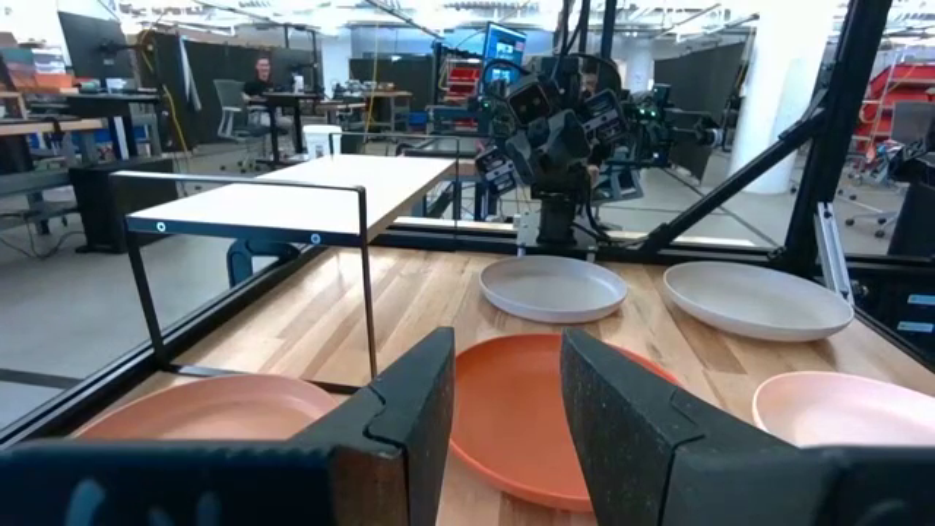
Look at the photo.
Which way in the image should the gripper move, vertically, to back off from the pink plate near column 815, row 408? Reply with up or down. Return JSON. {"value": "up"}
Picture the camera frozen in place: which way must the tan plate near column 241, row 406 move to reach the horizontal centre of the image? Return JSON. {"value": "right"}
The pink plate near column 815, row 408 is the destination. Which way should the tan plate near column 241, row 406 be pushed: left or right? Return JSON. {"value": "right"}
Consider the tan plate near column 241, row 406. Is the terracotta plate near column 512, row 436 to its right or its left in the image? Return JSON. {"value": "right"}
Which way in the image should the gripper move, vertically, to close in on the terracotta plate near column 512, row 436? Reply with up or down. Return JSON. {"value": "down"}
If we drive the gripper forward 17 inches, do the fingertips stop short of the point where they'd be even with the tan plate near column 241, row 406? Return JSON. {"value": false}
